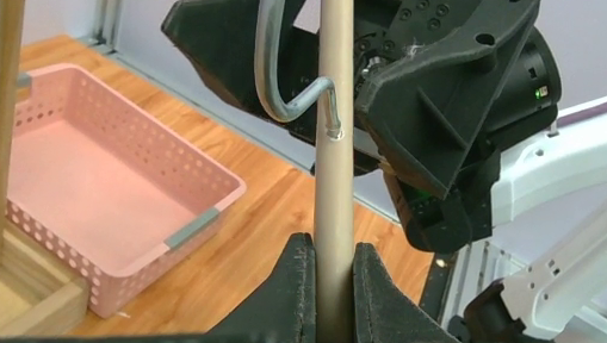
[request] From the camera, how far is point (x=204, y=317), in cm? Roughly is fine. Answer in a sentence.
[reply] The scene depth at point (x=204, y=317) is 56 centimetres.
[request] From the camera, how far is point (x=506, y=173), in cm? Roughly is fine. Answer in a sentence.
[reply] The scene depth at point (x=506, y=173) is 35 centimetres.
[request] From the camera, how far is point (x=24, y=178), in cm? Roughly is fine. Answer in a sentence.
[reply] The scene depth at point (x=24, y=178) is 62 centimetres.
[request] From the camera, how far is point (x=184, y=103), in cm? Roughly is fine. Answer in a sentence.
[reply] The scene depth at point (x=184, y=103) is 86 centimetres.
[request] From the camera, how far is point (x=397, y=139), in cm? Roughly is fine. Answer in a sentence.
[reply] The scene depth at point (x=397, y=139) is 18 centimetres.
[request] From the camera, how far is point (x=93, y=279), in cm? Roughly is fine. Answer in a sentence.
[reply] The scene depth at point (x=93, y=279) is 48 centimetres.
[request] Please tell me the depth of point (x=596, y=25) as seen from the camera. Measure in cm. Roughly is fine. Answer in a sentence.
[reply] From the lens, point (x=596, y=25) is about 65 centimetres away.
